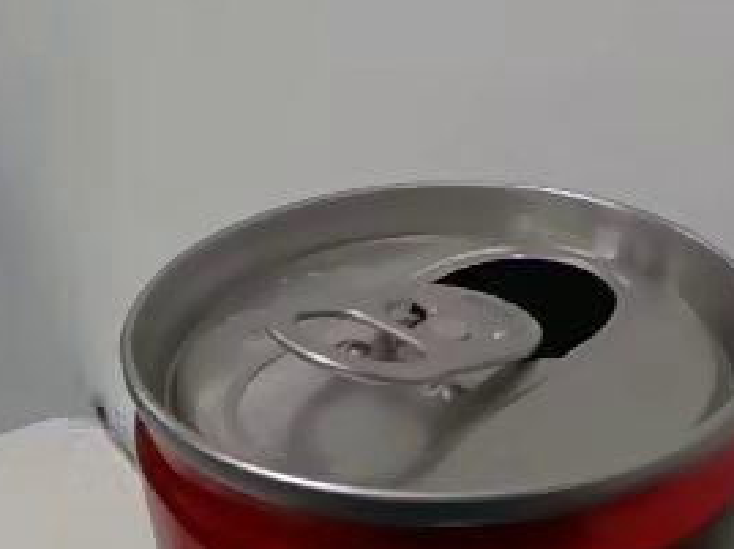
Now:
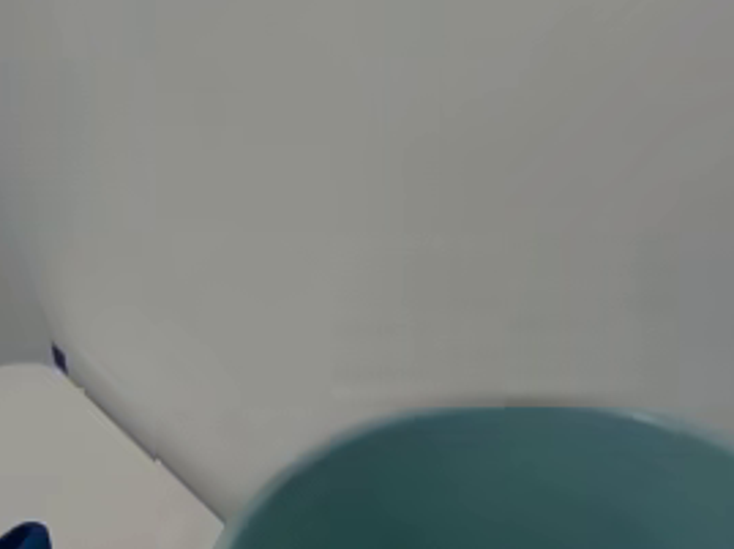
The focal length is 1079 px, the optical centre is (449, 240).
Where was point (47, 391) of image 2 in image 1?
[75, 456]
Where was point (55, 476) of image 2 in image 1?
out of view
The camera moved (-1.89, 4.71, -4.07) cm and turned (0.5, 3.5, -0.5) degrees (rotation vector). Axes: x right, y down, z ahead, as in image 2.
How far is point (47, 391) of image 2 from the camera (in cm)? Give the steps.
In image 1: (75, 456)
Lens distortion: small
Without the rotation = (75, 456) rotated by (-0.5, -3.5, 0.5) degrees = (-3, 467)
Disparity in y = 467 - 391 = 76 px
Pixels from centre = 467 - 240 = 227 px
Depth = (focal length * move down - pixels from centre * move ahead) / disparity = (1079 * 4.71 - 227 * (-4.07)) / 76 = (5082.09 - (-923.89)) / 76 = 6005.98 / 76 = 79.0 cm
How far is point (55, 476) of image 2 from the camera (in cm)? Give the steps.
In image 1: out of view, so can't triangulate
Depth by eye ≈ 67.7 cm
